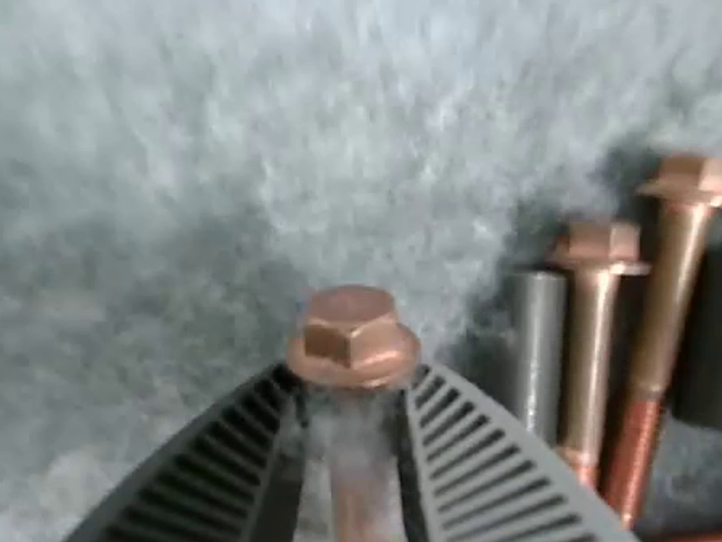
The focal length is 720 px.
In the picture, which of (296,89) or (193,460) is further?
(296,89)

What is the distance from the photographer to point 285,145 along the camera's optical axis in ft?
0.504

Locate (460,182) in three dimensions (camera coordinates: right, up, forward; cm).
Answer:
(2.1, 1.9, 15.2)

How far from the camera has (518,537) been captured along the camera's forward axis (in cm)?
8.7

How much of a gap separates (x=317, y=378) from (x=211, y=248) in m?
0.055

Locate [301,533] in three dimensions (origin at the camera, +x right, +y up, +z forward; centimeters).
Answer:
(-1.3, -5.5, 15.4)

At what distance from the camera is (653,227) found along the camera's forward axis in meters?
0.149

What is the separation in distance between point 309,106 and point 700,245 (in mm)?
83

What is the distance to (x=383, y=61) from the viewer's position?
0.152m

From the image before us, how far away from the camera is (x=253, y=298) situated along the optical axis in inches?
6.08

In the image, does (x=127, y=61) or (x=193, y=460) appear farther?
(x=127, y=61)

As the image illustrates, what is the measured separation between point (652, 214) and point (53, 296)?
12.7 centimetres

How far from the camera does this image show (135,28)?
0.155 meters

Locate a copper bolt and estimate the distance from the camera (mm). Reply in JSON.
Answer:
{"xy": [352, 336], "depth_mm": 107}

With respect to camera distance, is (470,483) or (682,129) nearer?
(470,483)

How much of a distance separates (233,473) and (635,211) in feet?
0.322

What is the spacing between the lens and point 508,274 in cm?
15.1

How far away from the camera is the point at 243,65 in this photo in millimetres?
154
